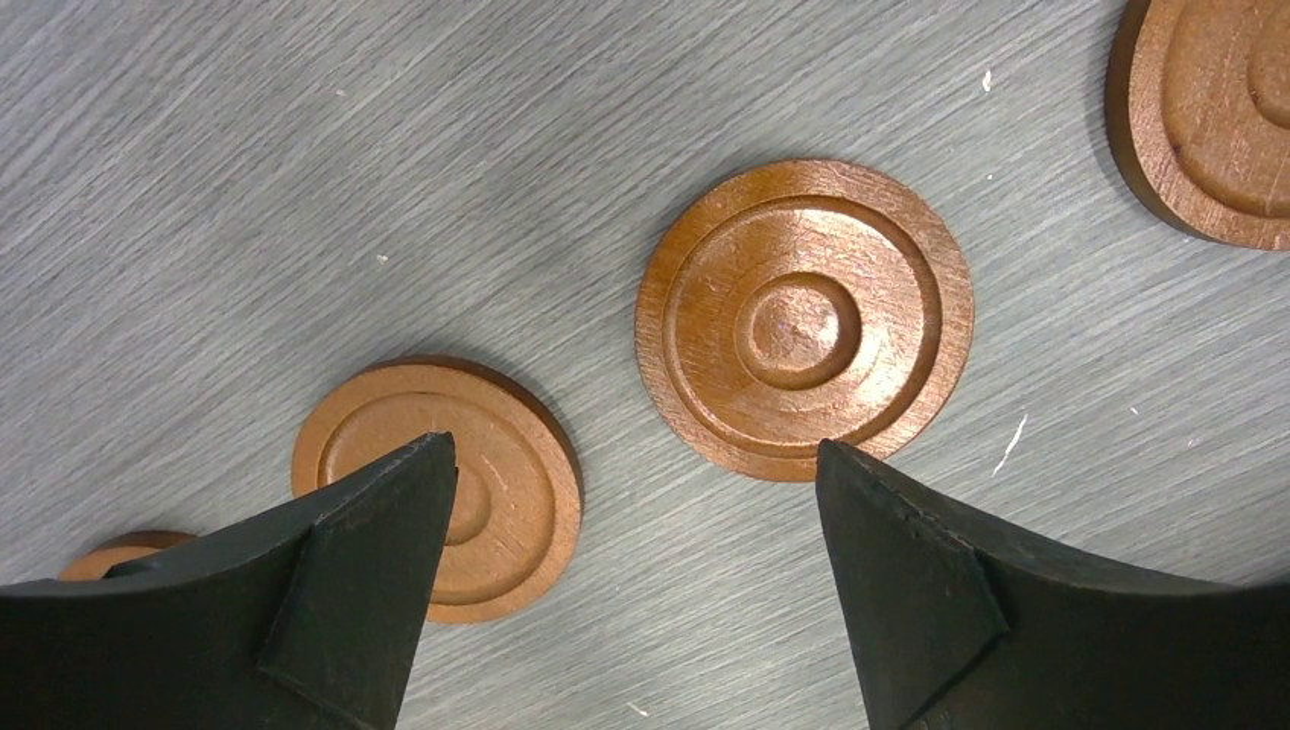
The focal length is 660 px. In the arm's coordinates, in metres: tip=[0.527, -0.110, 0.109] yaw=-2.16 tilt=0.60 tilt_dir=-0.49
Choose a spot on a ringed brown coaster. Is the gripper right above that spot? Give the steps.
Ringed brown coaster: at (803, 304)
Where the gripper would land: (652, 361)
Gap right in the image ~ 0.050 m
Gap up in the image ~ 0.019 m
Image right, in the arm's axes = (cos(yaw), sin(yaw)) = (cos(-2.16), sin(-2.16)) = (-0.556, -0.831)
Image up, in the arm's axes = (-sin(yaw), cos(yaw)) = (0.831, -0.556)
Move = gap right * image right + gap up * image up = 0.050 * (-0.556, -0.831) + 0.019 * (0.831, -0.556) = (-0.012, -0.052) m
Target = tip + move = (0.527, -0.110) + (-0.012, -0.052) = (0.515, -0.162) m
Distance to move = sqrt((-0.012)**2 + (-0.052)**2) = 0.053 m
Lined up (within 0.02 m)? 0.053 >= 0.02, so no
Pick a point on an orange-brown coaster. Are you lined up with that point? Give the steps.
Orange-brown coaster: at (414, 396)
Where the gripper would land: (652, 361)
Gap right in the image ~ -0.084 m
Gap up in the image ~ -0.015 m
Image right, in the arm's axes = (cos(yaw), sin(yaw)) = (cos(-2.16), sin(-2.16)) = (-0.556, -0.831)
Image up, in the arm's axes = (-sin(yaw), cos(yaw)) = (0.831, -0.556)
Move = gap right * image right + gap up * image up = -0.084 * (-0.556, -0.831) + (-0.015) * (0.831, -0.556) = (0.034, 0.078) m
Target = tip + move = (0.527, -0.110) + (0.034, 0.078) = (0.561, -0.032) m
Distance to move = sqrt(0.034**2 + 0.078**2) = 0.085 m
Lined up (within 0.02 m)? 0.085 >= 0.02, so no
